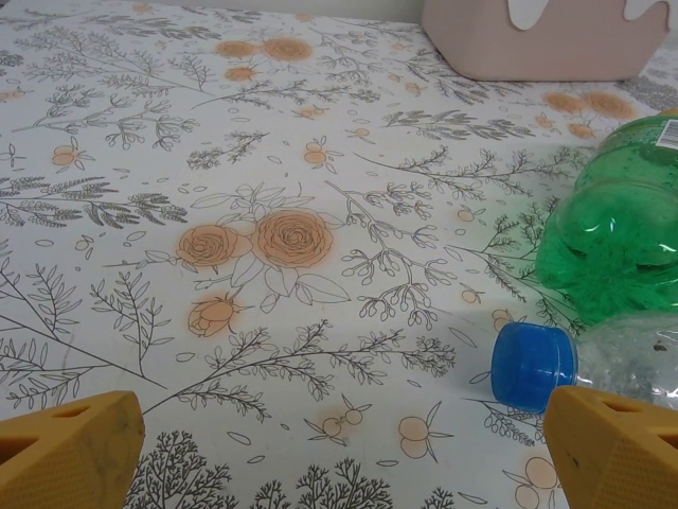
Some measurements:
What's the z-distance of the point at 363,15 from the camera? Roughly 422 millimeters.
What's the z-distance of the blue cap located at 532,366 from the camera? Roughly 137 millimeters.
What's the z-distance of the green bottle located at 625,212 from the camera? Roughly 162 millimeters.
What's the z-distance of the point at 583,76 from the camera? Roughly 344 millimeters.
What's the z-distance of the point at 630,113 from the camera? Roughly 328 millimeters.
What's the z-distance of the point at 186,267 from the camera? Roughly 191 millimeters.
